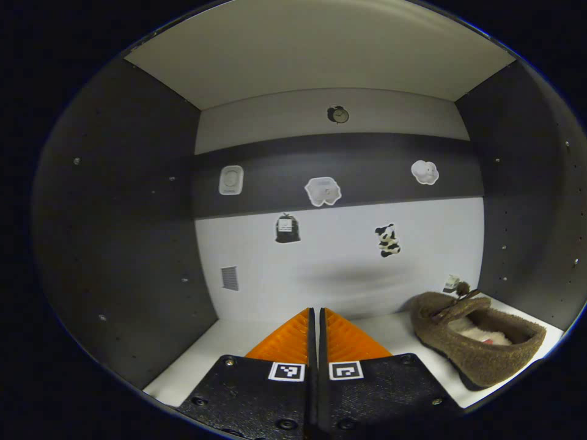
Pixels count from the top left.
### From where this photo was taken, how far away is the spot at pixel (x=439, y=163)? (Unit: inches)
8.6 in

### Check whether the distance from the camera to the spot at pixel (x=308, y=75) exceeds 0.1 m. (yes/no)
yes

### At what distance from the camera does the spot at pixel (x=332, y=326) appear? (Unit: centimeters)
10.9 cm

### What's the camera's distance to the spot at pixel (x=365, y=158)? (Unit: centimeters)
23.2 cm

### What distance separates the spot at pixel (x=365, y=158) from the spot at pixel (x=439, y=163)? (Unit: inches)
4.7 in

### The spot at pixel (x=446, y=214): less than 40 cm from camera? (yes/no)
yes

